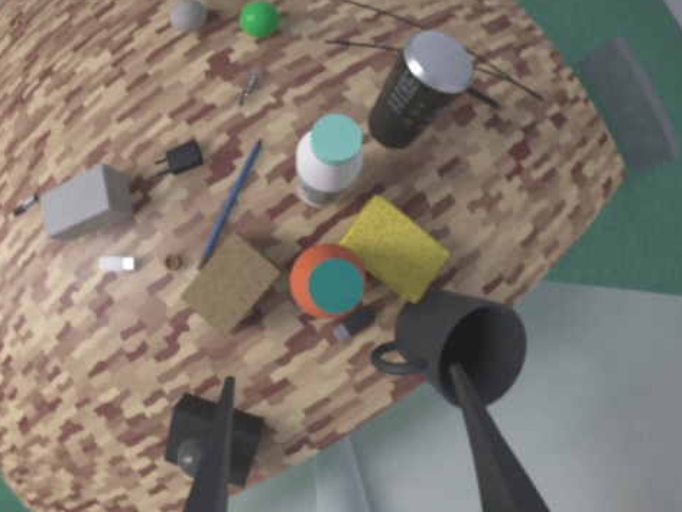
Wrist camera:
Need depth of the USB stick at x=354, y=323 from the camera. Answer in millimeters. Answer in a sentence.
Relative to the camera, the USB stick at x=354, y=323 sits at a depth of 305mm.
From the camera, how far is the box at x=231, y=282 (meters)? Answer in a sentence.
The box at x=231, y=282 sits 0.253m from the camera.
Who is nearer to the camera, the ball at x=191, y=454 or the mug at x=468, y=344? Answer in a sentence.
In the depth comparison of the ball at x=191, y=454 and the mug at x=468, y=344, the closer one is the ball.
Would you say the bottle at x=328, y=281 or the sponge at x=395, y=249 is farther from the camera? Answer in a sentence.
Of the pair the bottle at x=328, y=281 and the sponge at x=395, y=249, the one farther out is the sponge.
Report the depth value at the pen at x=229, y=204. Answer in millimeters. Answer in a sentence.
The distance between the lens and the pen at x=229, y=204 is 291mm.
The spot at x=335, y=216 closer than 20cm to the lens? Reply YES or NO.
NO
